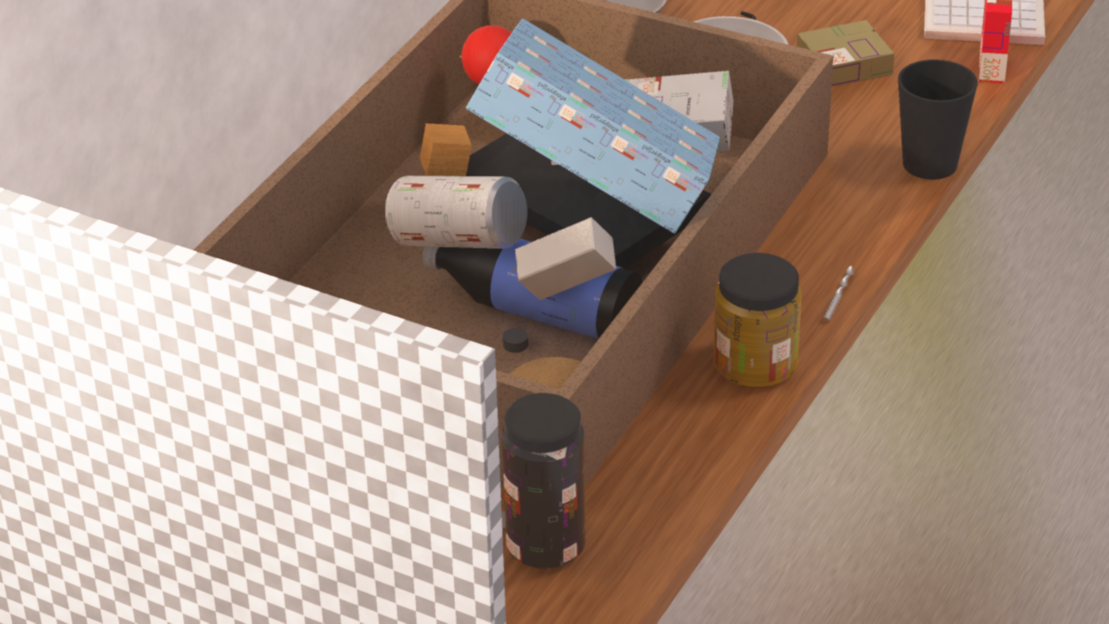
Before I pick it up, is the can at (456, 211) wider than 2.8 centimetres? yes
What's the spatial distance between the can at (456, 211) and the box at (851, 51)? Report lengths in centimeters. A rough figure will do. approximately 59 centimetres
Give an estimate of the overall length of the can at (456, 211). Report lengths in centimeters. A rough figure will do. approximately 13 centimetres
